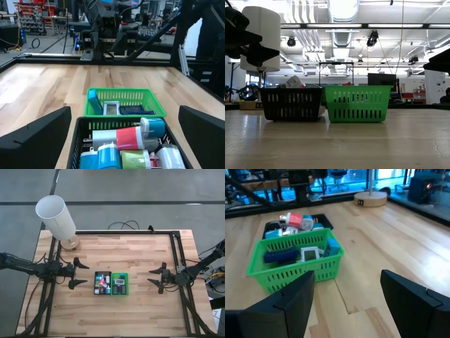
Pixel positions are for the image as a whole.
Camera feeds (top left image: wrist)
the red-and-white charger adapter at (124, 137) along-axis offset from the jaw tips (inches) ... 3
